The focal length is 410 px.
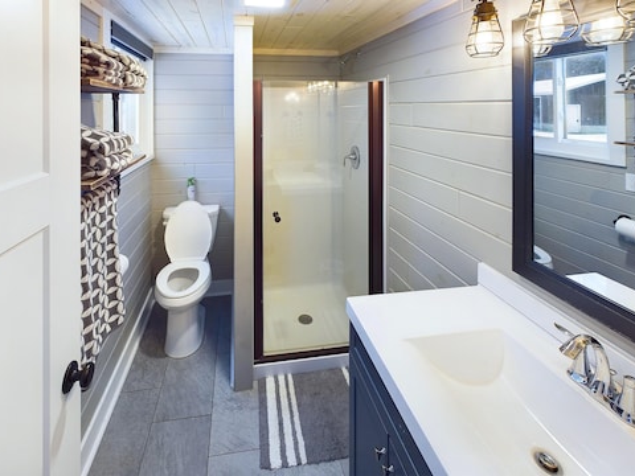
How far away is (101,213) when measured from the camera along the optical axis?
148 centimetres

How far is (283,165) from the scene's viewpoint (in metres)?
2.81

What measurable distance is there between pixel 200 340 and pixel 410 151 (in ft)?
6.11

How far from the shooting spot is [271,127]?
2715 mm

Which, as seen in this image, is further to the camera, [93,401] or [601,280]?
[93,401]

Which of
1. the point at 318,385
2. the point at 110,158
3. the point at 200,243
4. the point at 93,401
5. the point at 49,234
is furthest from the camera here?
the point at 200,243

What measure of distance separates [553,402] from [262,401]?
1539 millimetres

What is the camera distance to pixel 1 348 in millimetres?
578

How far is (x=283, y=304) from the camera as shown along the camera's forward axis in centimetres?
298

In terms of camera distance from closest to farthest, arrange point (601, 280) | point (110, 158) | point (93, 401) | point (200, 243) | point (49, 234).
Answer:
point (49, 234)
point (601, 280)
point (110, 158)
point (93, 401)
point (200, 243)

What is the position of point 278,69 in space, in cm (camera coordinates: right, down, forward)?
(-33, -140, 338)

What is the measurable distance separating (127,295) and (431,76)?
209 centimetres

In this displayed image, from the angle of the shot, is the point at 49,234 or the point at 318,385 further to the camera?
the point at 318,385

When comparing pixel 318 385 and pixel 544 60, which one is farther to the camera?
pixel 318 385

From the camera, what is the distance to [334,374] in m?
2.52

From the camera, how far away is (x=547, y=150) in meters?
1.27

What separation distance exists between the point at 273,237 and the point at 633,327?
2.17m

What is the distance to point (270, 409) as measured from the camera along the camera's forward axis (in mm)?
2174

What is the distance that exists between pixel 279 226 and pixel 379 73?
1.20 m

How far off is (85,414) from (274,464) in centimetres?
86

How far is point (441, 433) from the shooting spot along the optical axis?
0.87 metres

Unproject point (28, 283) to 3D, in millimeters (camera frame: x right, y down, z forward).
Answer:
(-496, 78, 662)

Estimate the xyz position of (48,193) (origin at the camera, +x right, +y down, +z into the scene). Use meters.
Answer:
(-0.51, -0.08, 0.73)
